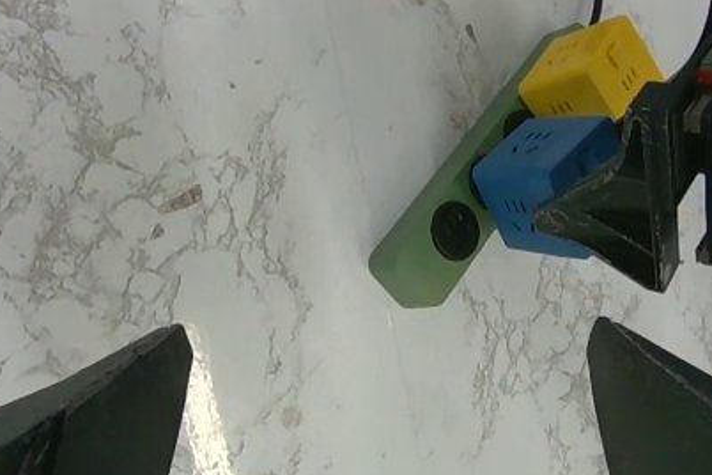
If the yellow plug were moved to the other side of the green power strip, which way would it travel in the picture, left or right?

left

To keep a tool well away from the green power strip, on which side of the yellow plug should it wait, right or left in the image?

right

